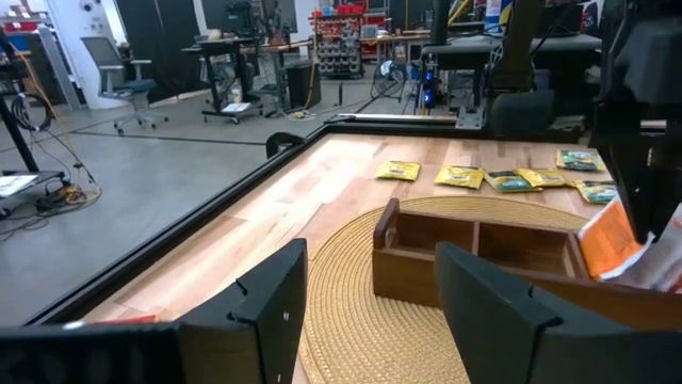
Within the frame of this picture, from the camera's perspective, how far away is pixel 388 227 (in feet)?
1.01

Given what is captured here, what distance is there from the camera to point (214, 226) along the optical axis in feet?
1.41

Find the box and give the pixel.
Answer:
(481, 251)

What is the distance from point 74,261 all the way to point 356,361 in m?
2.21

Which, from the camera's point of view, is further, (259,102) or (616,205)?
(259,102)

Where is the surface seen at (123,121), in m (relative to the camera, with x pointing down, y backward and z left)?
(-0.911, -4.238, 2.735)

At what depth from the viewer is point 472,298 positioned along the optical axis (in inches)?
3.26

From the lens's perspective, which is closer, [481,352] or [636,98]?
[481,352]

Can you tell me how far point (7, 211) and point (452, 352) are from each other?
3.37m

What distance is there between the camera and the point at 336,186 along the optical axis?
51.7cm

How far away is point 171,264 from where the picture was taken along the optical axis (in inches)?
14.17

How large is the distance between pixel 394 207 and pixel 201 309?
27.6 centimetres

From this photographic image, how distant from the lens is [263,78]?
186.28 inches

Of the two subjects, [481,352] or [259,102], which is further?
[259,102]

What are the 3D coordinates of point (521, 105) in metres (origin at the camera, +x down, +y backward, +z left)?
(-0.063, -0.242, -0.125)

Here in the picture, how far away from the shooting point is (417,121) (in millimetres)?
743

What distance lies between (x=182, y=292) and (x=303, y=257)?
0.27 m

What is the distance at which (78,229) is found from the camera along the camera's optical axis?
217.6cm
